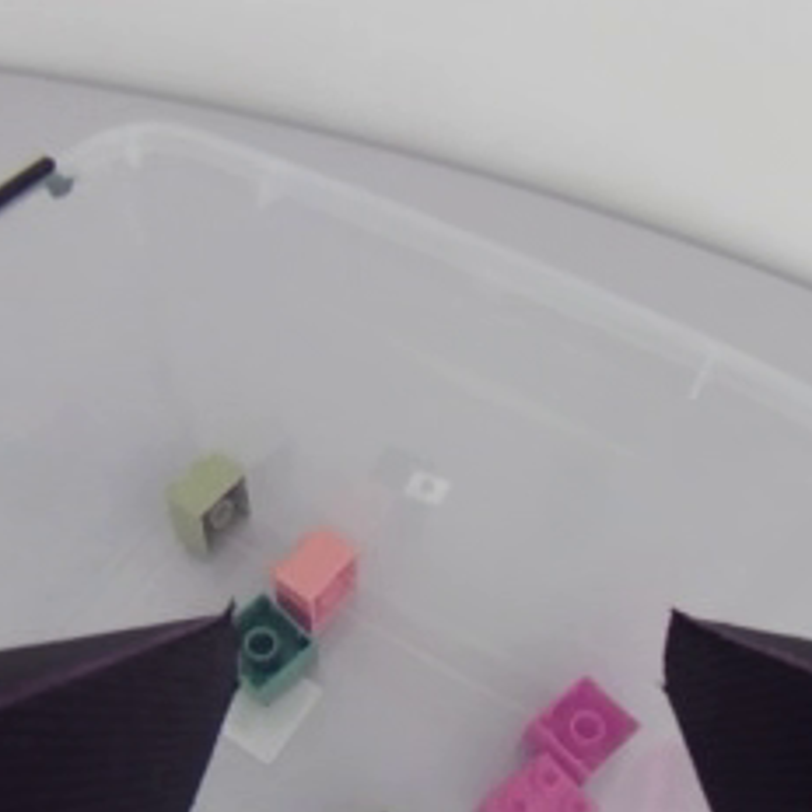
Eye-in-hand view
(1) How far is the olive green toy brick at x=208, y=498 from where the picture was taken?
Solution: That's 322mm.
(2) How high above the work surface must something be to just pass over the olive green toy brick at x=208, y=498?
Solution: Its top is 33mm up.
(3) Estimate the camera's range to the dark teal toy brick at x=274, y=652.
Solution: Its depth is about 290mm.
